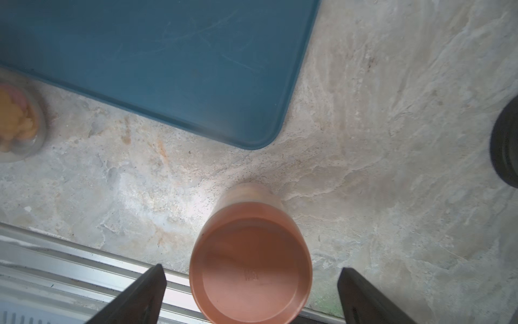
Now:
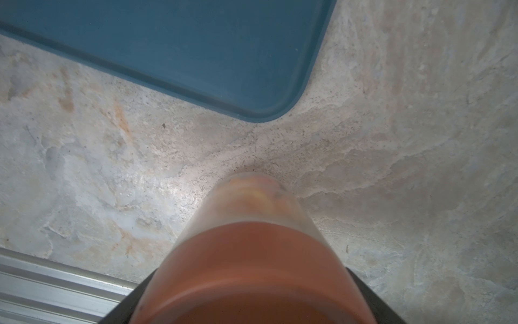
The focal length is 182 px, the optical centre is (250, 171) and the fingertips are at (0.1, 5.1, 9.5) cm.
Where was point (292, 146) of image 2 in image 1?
[275, 164]
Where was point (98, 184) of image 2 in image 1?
[142, 193]
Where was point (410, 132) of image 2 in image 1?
[354, 154]
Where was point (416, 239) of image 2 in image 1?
[368, 230]
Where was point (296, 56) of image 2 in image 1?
[275, 107]
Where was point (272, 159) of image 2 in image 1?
[262, 173]
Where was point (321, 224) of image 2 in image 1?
[299, 219]
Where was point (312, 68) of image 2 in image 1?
[285, 115]
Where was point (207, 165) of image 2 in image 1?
[218, 179]
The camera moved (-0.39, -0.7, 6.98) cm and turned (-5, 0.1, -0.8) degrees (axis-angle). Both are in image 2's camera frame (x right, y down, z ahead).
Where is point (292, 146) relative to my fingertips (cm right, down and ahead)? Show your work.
Match in image 1: (275, 164)
Lens distortion: small
Corrected for the turn = (275, 164) rotated by (5, -0.1, 0.8) degrees = (275, 148)
Parallax in x = 275 - 292 = -17 px
Pixels from centre = 275 - 250 = 25 px
Depth = (focal length * move right - pixels from centre * move ahead) / parallax = (182 * (-0.39) - 25 * 6.98) / (-17) = (-70.98 - 174.5) / (-17) = -245.48 / (-17) = 14.4 cm
Right of the camera = (x - centre x) * depth / focal length = (292 - 250) * 14.4 / 182 = 3.3 cm
Down from the camera = (y - centre y) * depth / focal length = (146 - 171) * 14.4 / 182 = -2.0 cm
Offset = (right, down, depth) - fingertips = (3.3, -2.0, 14.4) - (0.1, 5.1, 9.5) = (3.2, -7.1, 4.9) cm
Would the fingertips close on that exact spot? no
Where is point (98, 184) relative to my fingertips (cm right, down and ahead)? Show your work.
Match in image 1: (142, 193)
Lens distortion: small
Corrected for the turn = (142, 193) rotated by (5, -0.1, 0.8) degrees = (142, 176)
Parallax in x = 142 - 98 = 44 px
Pixels from centre = 142 - 250 = -108 px
Depth = (focal length * move right - pixels from centre * move ahead) / parallax = (182 * (-0.39) - (-108) * 6.98) / 44 = (-70.98 - (-753.84)) / 44 = 682.86 / 44 = 15.5 cm
Right of the camera = (x - centre x) * depth / focal length = (98 - 250) * 15.5 / 182 = -12.9 cm
Down from the camera = (y - centre y) * depth / focal length = (184 - 171) * 15.5 / 182 = 1.1 cm
Offset = (right, down, depth) - fingertips = (-12.9, 1.1, 15.5) - (0.1, 5.1, 9.5) = (-13.0, -4.0, 6.0) cm
Would the fingertips close on that exact spot? no
